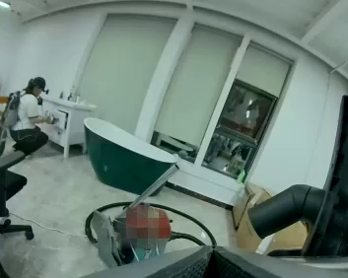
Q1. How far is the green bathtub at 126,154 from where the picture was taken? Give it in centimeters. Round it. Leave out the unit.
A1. 161

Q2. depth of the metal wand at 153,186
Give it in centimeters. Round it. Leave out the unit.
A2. 67

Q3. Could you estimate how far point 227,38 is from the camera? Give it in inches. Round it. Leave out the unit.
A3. 82

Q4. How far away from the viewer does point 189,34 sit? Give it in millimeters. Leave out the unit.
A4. 2167

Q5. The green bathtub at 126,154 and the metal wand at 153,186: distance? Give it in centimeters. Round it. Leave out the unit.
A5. 102

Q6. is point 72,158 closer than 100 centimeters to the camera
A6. No

